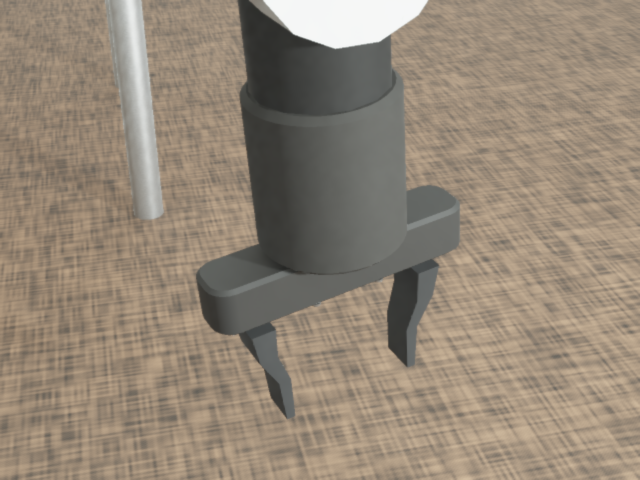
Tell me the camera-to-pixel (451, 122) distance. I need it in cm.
114.3
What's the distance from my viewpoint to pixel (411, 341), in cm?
51.2
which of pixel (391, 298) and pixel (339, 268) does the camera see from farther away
pixel (391, 298)
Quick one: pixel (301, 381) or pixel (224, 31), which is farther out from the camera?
pixel (224, 31)
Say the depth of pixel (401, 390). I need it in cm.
69.8
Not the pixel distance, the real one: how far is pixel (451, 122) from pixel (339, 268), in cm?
74.1
